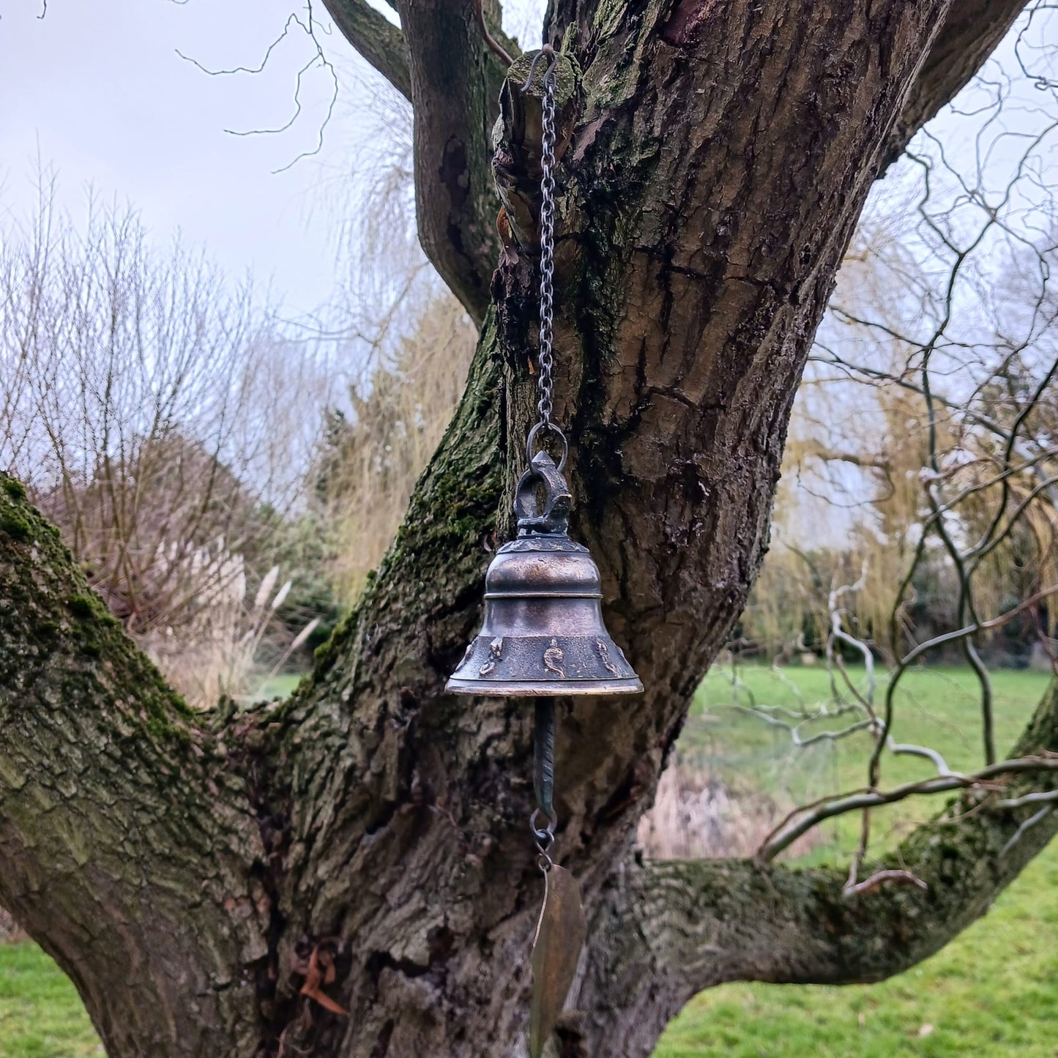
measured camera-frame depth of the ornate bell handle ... 0.756 metres
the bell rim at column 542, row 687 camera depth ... 0.721 metres
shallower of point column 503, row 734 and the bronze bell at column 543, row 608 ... the bronze bell at column 543, row 608
